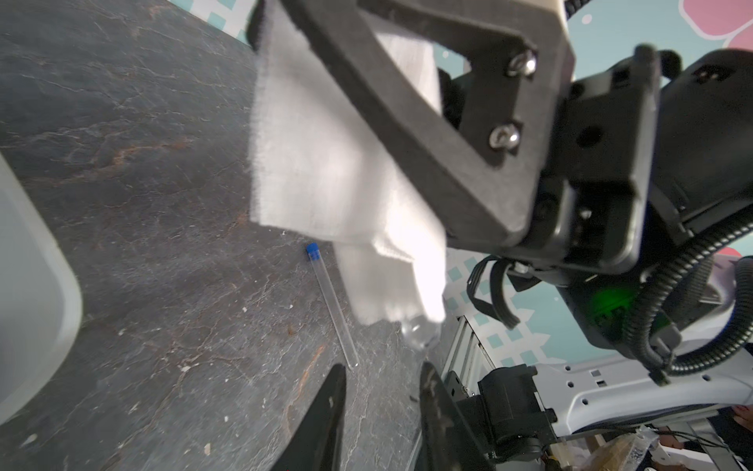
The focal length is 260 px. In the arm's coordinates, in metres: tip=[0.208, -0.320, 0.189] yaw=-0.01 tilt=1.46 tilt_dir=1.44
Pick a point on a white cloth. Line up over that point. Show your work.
White cloth: at (325, 162)
Where the gripper would land: below the image
Offset right in the image ≈ -0.062 m
Offset up in the image ≈ 0.015 m
Image right, in the arm's axes = (cos(yaw), sin(yaw)) = (cos(-0.01), sin(-0.01)) = (1.000, -0.010)
Image up, in the arm's axes = (-sin(yaw), cos(yaw)) = (0.010, 1.000)
Move = offset right × image right + offset up × image up = -0.062 × (1.000, -0.010) + 0.015 × (0.010, 1.000) = (-0.062, 0.016) m
Goal = tip + move = (0.208, -0.320) + (-0.062, 0.016) = (0.146, -0.304) m
Length of the move = √((-0.062)² + 0.016²) = 0.064 m
Already lined up (within 0.02 m)? 0.064 ≥ 0.02, so no
